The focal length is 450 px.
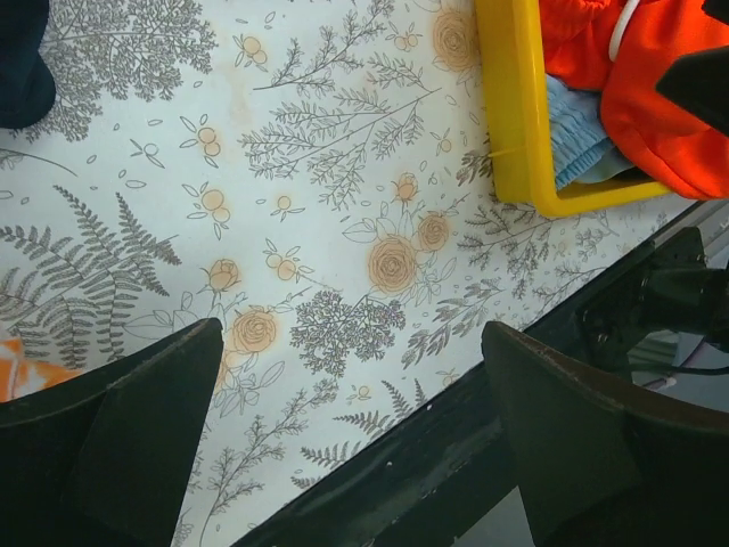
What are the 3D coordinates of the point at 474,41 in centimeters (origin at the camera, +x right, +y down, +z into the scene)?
(9.0, -17.8, 33.4)

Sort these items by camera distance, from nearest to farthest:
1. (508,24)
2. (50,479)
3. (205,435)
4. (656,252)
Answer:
(50,479) → (205,435) → (508,24) → (656,252)

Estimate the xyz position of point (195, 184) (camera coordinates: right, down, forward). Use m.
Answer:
(-0.092, -0.054, 0.255)

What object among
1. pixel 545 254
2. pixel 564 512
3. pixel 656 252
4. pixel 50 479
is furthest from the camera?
pixel 656 252

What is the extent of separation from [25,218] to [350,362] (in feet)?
0.669

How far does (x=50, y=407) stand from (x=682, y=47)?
34.6cm

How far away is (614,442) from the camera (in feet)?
0.245

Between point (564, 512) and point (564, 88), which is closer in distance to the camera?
point (564, 512)

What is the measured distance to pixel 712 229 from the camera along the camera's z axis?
1.650 feet

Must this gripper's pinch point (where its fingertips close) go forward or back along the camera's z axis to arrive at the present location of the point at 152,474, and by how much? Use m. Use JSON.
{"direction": "back", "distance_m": 0.049}

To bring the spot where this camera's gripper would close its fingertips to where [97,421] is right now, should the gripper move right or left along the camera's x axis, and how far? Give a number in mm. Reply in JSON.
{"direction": "left", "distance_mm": 45}

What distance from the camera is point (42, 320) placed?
22.7cm

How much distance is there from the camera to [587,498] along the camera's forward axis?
0.084m

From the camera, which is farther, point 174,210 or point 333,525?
point 333,525

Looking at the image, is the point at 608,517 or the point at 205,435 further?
the point at 205,435

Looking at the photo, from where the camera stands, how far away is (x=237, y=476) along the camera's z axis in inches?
10.96

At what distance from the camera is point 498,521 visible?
38.2 centimetres

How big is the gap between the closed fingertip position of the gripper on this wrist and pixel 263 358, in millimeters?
146

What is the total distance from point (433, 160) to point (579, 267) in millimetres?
183

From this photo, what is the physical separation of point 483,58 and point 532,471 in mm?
312

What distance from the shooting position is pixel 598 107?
1.024 feet

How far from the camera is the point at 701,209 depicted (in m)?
0.490

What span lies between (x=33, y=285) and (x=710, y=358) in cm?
65.0

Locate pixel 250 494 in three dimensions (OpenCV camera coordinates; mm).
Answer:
(-67, 138, 283)

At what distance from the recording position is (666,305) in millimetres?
412

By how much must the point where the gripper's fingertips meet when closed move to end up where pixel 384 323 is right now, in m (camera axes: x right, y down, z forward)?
(0.022, 0.014, 0.168)

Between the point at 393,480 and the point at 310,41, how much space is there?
1.013 feet
